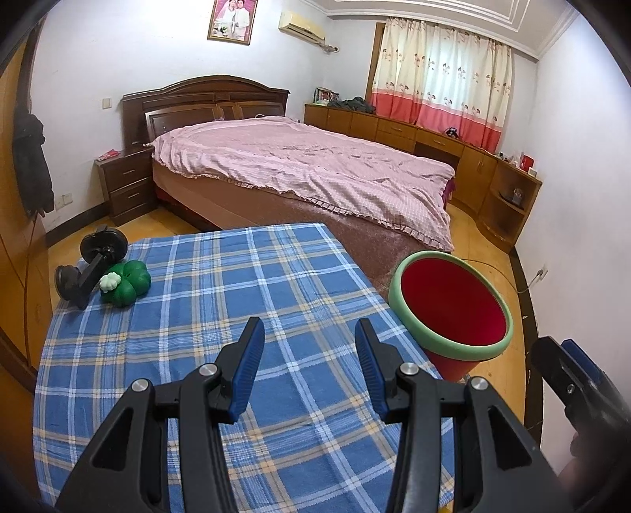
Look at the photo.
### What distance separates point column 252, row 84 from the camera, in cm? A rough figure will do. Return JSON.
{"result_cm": 212}

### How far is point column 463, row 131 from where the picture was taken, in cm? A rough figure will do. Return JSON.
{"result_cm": 234}

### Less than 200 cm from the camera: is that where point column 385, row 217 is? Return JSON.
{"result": true}

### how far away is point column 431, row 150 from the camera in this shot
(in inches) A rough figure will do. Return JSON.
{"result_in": 98}

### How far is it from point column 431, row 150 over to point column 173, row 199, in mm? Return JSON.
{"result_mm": 2797}

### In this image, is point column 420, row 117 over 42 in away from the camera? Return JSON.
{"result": true}

